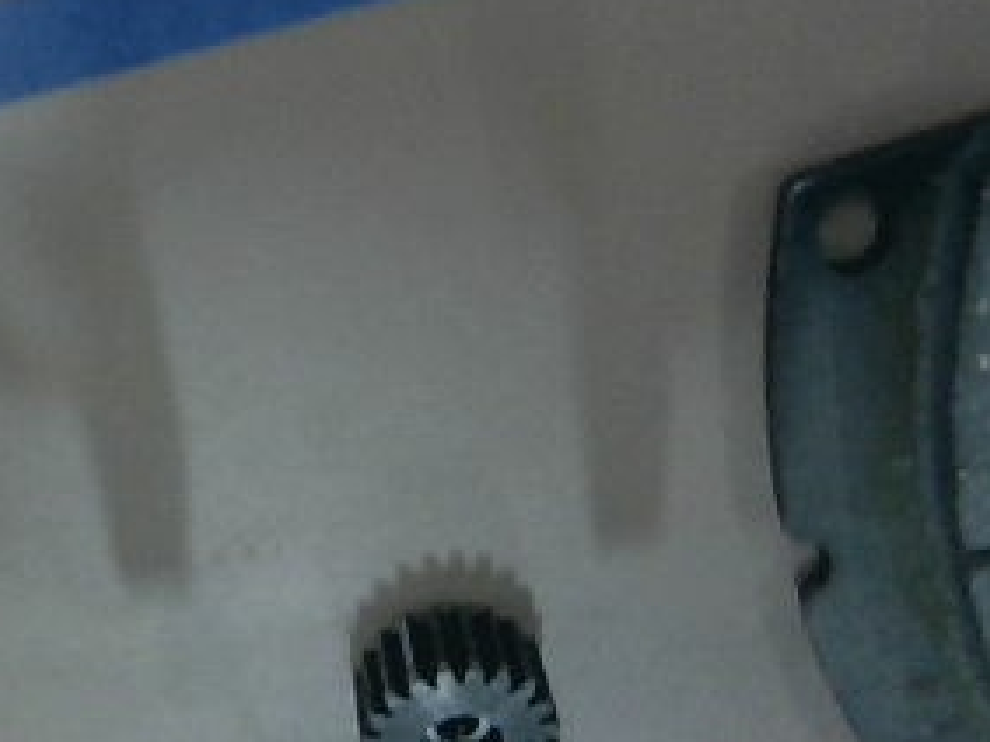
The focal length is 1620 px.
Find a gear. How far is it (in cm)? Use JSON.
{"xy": [456, 698], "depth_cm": 17.5}
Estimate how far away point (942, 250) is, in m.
0.157
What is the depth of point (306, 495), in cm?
17.2
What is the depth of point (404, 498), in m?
0.173
